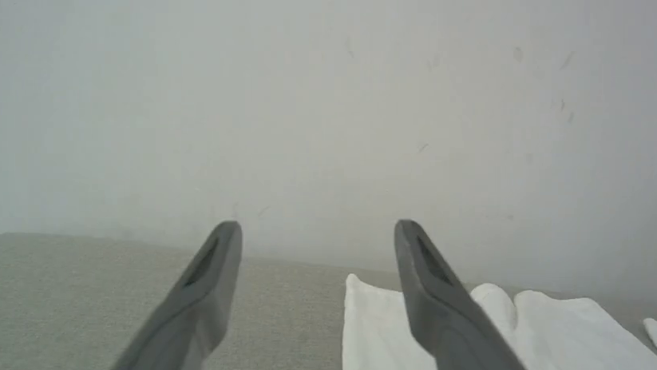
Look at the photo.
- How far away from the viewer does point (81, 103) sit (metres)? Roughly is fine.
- Approx. 0.50m
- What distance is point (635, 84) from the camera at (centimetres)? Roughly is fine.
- Approx. 49cm
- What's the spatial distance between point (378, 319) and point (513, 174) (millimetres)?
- Approx. 308mm
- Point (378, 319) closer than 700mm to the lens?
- Yes
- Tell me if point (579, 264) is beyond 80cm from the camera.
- No
